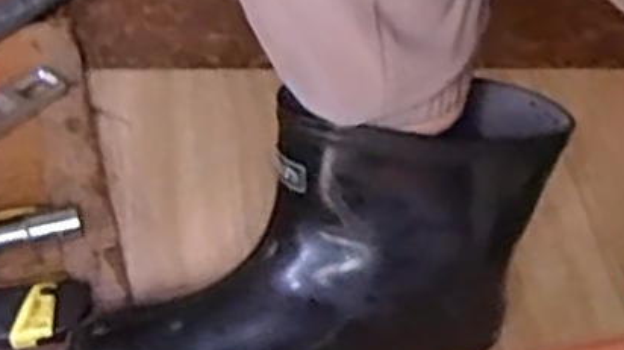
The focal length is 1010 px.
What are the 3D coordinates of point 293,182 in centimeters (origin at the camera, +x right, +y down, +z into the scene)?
(-1.0, 0.4, 50.8)

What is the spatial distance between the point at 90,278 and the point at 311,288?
162mm

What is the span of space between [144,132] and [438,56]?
0.31 m

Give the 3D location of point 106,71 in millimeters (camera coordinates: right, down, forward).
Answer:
(-156, -79, 762)

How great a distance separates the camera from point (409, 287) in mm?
532

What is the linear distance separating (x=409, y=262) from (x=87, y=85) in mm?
332

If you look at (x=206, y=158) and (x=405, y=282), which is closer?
(x=405, y=282)

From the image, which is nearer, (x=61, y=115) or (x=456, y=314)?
(x=456, y=314)

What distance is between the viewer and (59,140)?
695 mm

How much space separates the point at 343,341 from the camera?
53.5 centimetres

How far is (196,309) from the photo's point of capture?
0.52 meters

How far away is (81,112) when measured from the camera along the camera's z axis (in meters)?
0.72

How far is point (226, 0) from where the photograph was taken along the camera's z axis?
0.84 metres

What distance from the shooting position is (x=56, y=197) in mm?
651

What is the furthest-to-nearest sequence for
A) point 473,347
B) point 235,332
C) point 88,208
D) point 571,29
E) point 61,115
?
point 571,29
point 61,115
point 88,208
point 473,347
point 235,332

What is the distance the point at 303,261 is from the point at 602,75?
0.38 m

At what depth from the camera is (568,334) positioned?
0.62 m

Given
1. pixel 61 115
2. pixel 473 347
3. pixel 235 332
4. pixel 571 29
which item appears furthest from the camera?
pixel 571 29

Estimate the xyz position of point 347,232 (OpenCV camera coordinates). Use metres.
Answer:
(0.018, 0.029, 0.515)

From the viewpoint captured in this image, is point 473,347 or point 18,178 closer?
point 473,347

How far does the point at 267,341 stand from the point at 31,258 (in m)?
0.18

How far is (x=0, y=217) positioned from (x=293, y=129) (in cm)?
22.8

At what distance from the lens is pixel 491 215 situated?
526mm
